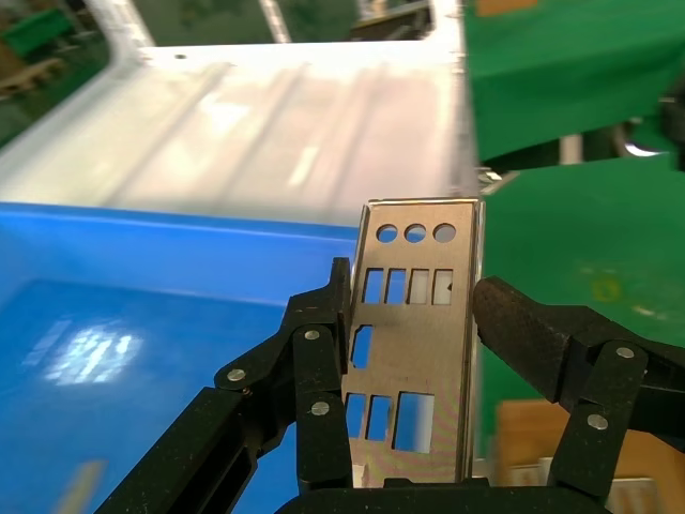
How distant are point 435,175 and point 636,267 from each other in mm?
384

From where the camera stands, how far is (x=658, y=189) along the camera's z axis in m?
0.72

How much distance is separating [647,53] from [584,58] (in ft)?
0.51

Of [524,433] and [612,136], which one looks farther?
[612,136]

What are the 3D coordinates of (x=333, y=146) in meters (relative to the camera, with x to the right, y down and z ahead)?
(-0.009, -0.127, 0.537)

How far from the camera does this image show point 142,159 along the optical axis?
1.872 ft

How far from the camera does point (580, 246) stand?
2.243 ft

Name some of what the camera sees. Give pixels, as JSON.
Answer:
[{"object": "plate", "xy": [417, 343]}]

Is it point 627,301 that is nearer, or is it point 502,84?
point 627,301

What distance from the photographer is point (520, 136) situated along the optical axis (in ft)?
4.51

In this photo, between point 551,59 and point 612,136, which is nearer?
point 551,59

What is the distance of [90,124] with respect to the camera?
0.67 metres

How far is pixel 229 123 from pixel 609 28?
3.938ft

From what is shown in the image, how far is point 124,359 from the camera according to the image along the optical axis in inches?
13.61

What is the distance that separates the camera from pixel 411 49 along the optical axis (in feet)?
2.17

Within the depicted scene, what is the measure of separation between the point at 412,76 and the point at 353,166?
0.668ft

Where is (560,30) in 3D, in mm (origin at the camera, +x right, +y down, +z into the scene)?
(648, -674, 1341)

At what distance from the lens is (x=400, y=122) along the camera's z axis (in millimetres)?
542
